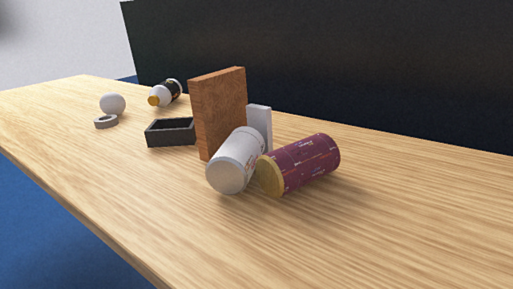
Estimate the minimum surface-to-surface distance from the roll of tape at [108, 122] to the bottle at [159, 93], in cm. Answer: 9.2
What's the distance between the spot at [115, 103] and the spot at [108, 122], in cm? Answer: 7.4
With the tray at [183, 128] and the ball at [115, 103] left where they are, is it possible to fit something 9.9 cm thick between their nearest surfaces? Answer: Yes.
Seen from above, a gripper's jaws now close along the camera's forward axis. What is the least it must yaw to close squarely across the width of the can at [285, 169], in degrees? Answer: 35
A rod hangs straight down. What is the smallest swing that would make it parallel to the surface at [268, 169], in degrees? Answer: 1
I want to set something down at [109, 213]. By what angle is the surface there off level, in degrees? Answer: 0
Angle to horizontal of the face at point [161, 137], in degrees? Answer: 90
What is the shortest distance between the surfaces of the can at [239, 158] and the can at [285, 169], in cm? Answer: 0.5
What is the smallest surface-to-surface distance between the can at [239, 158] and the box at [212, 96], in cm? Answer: 2.1
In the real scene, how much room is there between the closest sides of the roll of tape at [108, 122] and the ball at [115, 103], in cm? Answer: 1.4
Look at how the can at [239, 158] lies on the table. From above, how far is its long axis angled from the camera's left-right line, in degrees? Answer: 76
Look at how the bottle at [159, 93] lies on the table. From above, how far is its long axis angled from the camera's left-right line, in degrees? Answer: 80
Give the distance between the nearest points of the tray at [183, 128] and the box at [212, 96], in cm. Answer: 6.1
